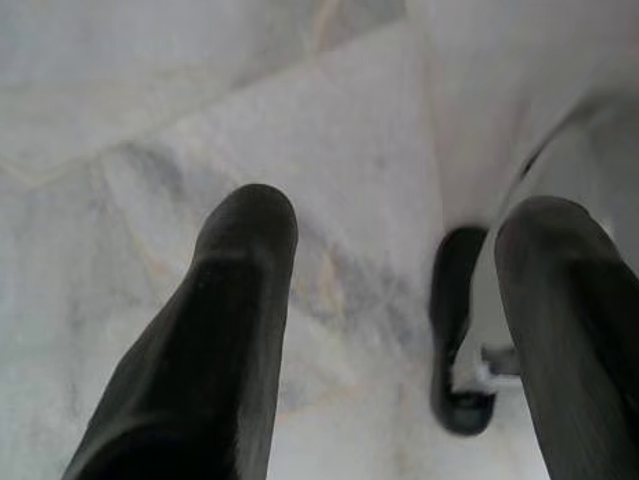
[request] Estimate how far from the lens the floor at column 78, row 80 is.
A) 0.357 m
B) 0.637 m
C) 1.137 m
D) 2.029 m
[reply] B
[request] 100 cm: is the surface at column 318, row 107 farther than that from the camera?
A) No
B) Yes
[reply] A
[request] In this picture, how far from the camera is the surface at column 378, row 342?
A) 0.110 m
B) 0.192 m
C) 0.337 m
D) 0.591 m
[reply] D
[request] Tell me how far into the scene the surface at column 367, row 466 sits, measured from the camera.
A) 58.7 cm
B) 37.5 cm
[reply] A
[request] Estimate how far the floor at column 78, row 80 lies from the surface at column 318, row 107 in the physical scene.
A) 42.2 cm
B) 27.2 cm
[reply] B
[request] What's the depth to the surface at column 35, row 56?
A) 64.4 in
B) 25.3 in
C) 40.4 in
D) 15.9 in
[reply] B
